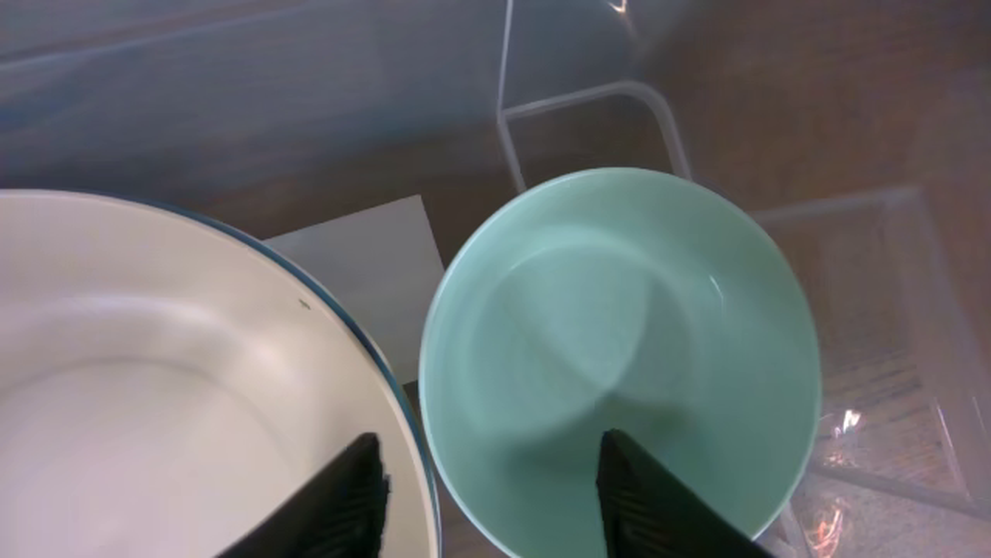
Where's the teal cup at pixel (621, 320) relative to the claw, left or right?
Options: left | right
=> right
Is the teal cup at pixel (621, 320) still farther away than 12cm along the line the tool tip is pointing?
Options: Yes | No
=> No
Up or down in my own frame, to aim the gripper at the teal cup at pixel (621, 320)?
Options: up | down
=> down
